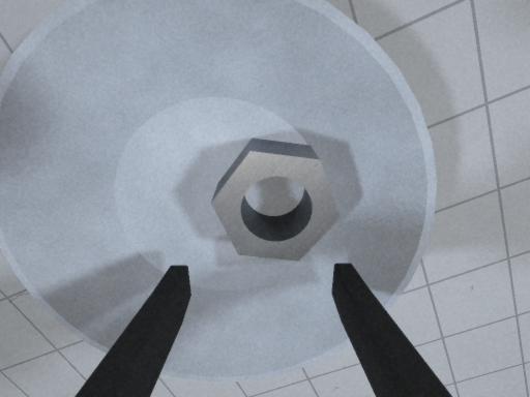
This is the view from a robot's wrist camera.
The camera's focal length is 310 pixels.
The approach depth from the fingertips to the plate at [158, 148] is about 1.6 cm.
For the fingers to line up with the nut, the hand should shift 0.8 cm to the right.
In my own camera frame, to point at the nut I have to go up.
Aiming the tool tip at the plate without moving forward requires 3.9 cm to the left and 4.9 cm up.
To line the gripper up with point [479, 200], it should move 9.3 cm to the right and 2.5 cm up.
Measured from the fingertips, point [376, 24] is 10.1 cm away.
